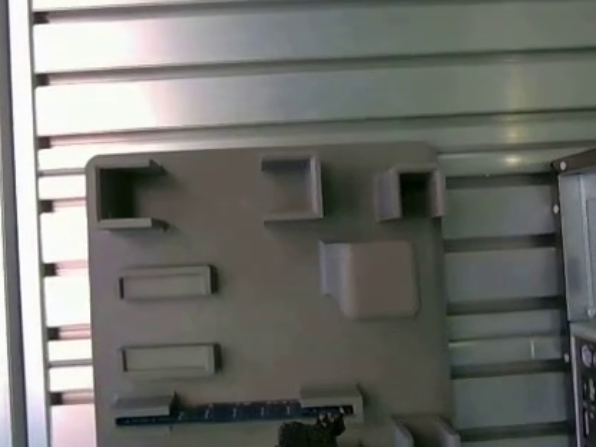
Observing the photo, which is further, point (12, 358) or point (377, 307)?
point (12, 358)

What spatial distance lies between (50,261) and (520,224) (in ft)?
0.969

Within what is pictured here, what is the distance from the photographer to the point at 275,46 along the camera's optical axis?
0.358 meters

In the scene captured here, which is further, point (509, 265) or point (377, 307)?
point (509, 265)

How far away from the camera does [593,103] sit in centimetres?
37.1

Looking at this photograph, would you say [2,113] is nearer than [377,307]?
No

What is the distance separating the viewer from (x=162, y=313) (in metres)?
0.341

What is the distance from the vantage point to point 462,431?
0.359m

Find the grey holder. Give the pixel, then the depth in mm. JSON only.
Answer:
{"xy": [247, 290], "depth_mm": 345}

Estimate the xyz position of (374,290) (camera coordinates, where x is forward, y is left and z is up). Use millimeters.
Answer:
(210, -28, -24)

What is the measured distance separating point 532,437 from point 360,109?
23.3cm

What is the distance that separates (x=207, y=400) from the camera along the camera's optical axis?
34.1cm

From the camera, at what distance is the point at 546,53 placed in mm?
371

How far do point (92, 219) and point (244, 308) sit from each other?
0.341 feet

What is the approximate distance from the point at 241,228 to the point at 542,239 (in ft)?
0.629

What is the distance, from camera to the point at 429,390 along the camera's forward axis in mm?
351

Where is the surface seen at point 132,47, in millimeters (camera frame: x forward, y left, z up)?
(352, 104, 110)

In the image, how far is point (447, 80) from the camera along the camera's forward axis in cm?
36.4
